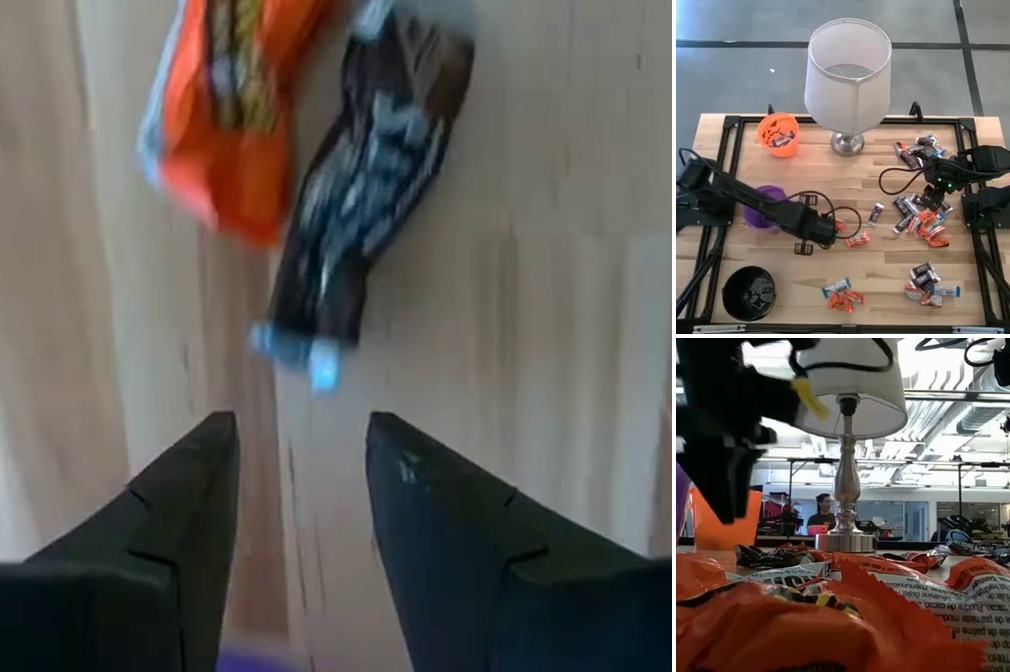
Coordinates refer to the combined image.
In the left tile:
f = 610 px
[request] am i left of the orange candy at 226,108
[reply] No.
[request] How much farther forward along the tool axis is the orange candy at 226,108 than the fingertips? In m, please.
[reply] 0.041 meters.
